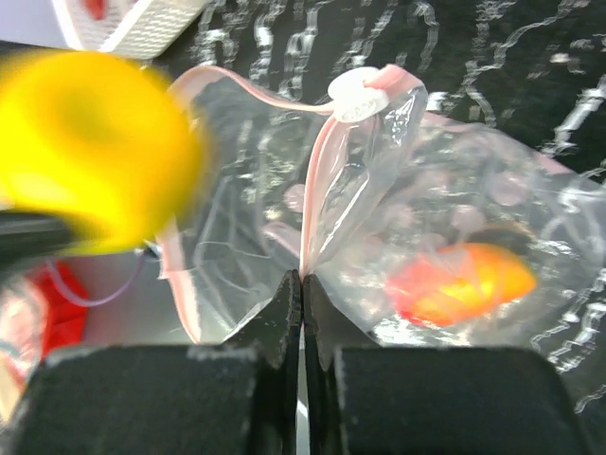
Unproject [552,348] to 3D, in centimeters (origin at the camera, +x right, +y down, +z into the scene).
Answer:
(19.6, 9.3, 29.2)

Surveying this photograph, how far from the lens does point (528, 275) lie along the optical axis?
28.4cm

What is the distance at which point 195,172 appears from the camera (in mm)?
133

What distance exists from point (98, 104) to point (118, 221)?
0.126ft

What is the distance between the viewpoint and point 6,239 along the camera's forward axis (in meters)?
0.11

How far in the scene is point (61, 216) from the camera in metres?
0.11

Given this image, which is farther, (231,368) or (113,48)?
(113,48)

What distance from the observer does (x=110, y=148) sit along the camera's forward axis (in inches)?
4.52

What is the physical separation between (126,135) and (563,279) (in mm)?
311

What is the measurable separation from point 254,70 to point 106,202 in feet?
1.19

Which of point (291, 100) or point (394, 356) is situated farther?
point (291, 100)

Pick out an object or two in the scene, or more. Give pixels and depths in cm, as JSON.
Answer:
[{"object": "bag", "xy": [454, 218], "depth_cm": 32.6}]

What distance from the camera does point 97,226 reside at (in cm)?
11.5

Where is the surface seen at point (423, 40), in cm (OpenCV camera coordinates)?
(10.2, -16.6, 32.0)

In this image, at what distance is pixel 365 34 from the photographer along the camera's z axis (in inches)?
13.73

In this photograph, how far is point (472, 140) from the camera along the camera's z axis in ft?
1.01

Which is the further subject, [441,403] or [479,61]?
[479,61]

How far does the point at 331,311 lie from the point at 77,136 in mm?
92
